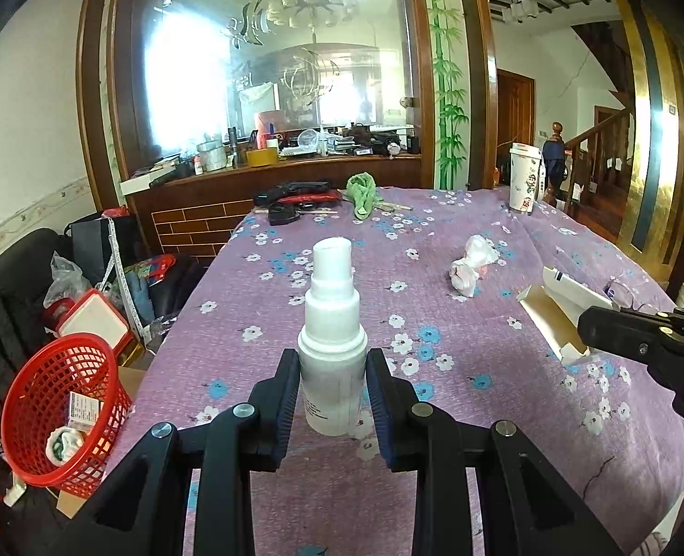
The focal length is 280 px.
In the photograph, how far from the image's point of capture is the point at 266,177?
2.794ft

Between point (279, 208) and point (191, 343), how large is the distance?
1.256ft

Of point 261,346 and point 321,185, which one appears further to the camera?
point 321,185

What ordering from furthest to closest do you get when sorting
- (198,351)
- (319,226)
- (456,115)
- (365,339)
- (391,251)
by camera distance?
1. (456,115)
2. (319,226)
3. (391,251)
4. (198,351)
5. (365,339)

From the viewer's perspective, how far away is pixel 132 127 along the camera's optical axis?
2.769 feet

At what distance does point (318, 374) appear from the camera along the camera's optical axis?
4.22 inches

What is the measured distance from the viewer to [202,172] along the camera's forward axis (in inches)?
35.38

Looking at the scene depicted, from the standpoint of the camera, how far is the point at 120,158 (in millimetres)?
837

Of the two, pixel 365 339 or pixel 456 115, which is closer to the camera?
pixel 365 339

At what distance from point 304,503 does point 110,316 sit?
782 mm

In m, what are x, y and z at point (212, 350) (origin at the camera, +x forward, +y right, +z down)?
(0.268, -0.138, 0.077)

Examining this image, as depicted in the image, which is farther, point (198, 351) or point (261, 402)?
point (198, 351)

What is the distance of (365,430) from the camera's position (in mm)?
193

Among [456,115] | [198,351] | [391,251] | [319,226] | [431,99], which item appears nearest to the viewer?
[198,351]

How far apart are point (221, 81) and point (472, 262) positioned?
1.136m

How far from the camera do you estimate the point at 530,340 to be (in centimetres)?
25.7

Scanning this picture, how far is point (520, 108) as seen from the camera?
346.6cm

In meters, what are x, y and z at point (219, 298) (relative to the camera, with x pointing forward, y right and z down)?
(0.350, -0.164, 0.027)

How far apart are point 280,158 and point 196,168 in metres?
0.327

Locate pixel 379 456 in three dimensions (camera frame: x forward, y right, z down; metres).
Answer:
(0.174, 0.029, 0.130)

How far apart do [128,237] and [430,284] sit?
117.5 cm

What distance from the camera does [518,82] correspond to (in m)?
3.211

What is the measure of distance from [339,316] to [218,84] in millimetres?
1213
